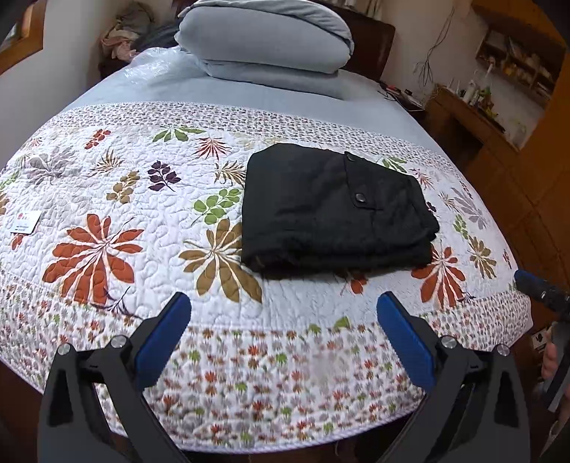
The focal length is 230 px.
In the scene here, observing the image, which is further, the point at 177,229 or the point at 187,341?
the point at 177,229

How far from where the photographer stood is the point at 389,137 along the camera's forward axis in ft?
2.385

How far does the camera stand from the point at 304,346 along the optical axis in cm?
25.4

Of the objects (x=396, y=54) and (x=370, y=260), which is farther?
(x=396, y=54)

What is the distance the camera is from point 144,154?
402mm

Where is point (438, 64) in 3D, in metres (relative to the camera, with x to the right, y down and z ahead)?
(1.561, -1.698, 1.439)

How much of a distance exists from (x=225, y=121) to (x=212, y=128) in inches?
2.24

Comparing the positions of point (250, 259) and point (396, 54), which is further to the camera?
point (396, 54)

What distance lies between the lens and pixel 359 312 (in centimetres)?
29.7

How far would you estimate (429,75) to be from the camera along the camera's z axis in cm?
155.1

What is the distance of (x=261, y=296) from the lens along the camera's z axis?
28.1 cm

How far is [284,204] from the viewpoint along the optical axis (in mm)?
305

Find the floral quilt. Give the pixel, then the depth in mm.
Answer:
(108,196), 309 mm

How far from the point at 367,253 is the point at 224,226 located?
0.212m

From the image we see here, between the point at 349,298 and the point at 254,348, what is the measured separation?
0.492 feet

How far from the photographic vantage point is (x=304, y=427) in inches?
7.70

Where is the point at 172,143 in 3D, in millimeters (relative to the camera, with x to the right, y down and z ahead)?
(-257, -200, 447)

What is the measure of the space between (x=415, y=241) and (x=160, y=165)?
47.9 centimetres
